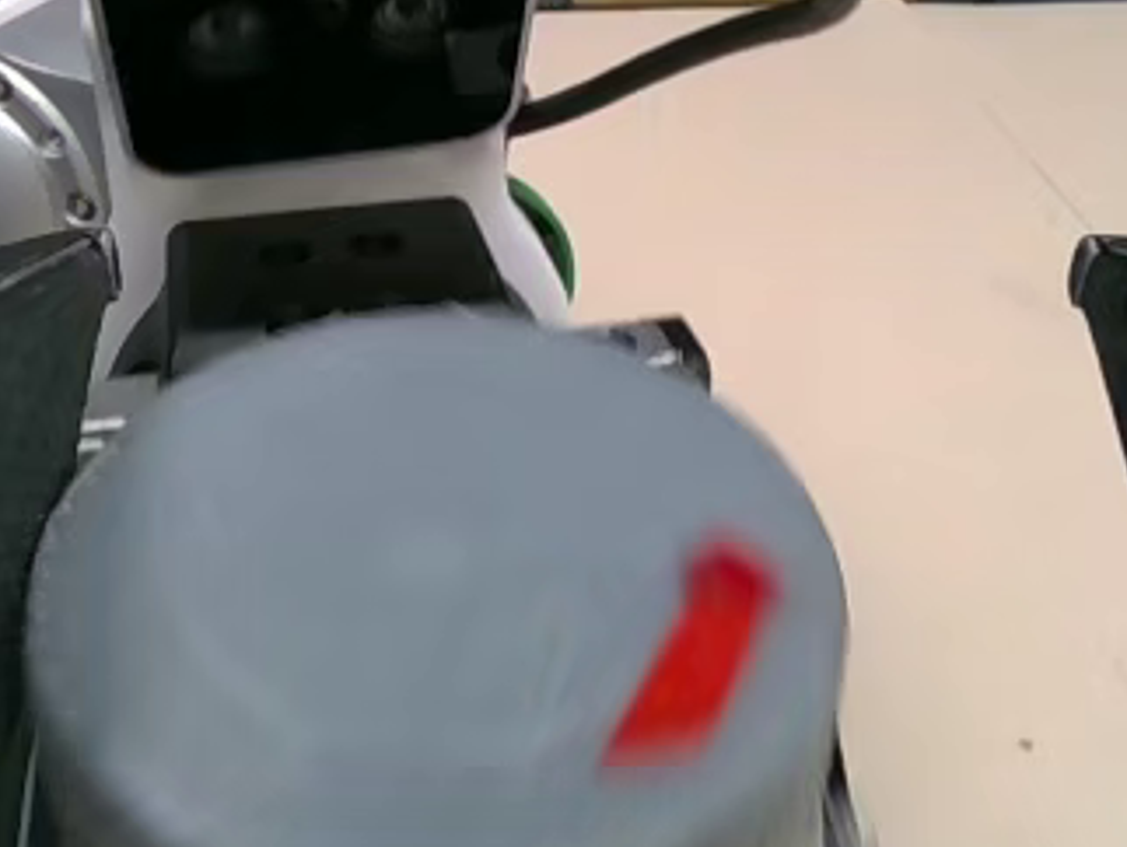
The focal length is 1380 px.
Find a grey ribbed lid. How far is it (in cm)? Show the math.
Location: (365, 586)
Edges: (29, 644), (841, 644)
Size in the image = 841 - 29 = 812 px
Physical size ≈ 4.6 cm
Depth = focal length × physical size / size in the image = 1380 × 4.6 / 812 = 7.8 cm
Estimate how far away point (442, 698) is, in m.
0.069
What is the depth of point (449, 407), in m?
0.085
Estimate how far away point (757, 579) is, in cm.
7.7
